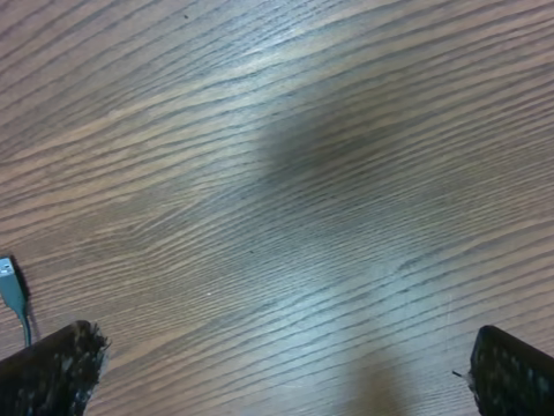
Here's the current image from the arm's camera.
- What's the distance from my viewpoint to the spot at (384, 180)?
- around 23.9 cm
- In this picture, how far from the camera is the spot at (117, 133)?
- around 24.4 cm
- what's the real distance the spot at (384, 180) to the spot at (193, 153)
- around 12.5 cm
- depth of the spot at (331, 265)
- around 26.3 cm
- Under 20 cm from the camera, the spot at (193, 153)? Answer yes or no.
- no
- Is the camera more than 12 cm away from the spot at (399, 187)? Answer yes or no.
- yes
